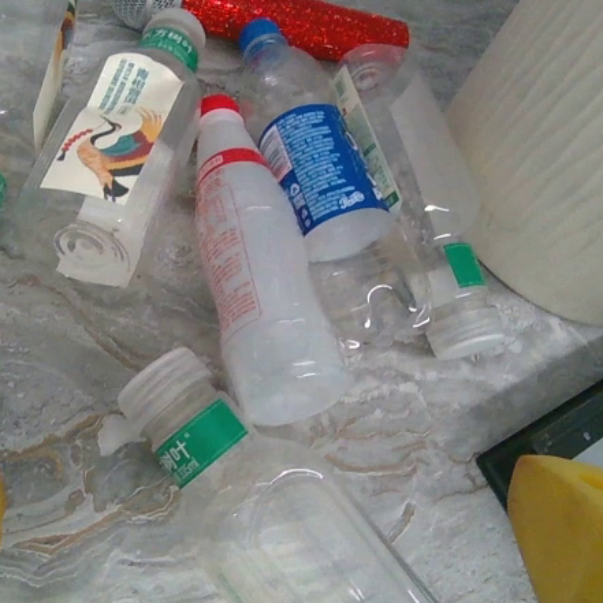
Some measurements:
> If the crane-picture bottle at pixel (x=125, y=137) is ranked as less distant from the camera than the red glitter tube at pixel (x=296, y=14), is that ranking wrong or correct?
correct
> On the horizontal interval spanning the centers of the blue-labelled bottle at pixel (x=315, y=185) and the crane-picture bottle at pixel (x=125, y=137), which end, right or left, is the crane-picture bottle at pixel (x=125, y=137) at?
left
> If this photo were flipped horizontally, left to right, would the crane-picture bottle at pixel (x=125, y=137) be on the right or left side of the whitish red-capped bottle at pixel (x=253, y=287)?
right
